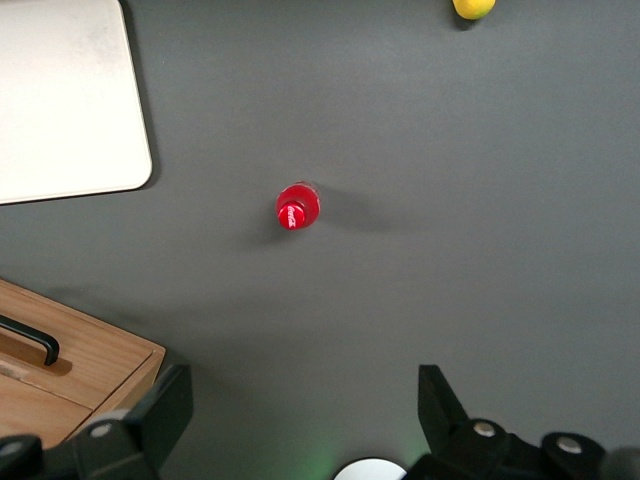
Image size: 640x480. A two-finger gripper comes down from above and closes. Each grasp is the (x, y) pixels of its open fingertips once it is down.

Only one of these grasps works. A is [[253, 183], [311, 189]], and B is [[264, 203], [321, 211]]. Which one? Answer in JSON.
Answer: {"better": "B", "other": "slips"}

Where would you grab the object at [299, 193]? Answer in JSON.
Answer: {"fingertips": [[274, 195], [318, 224]]}

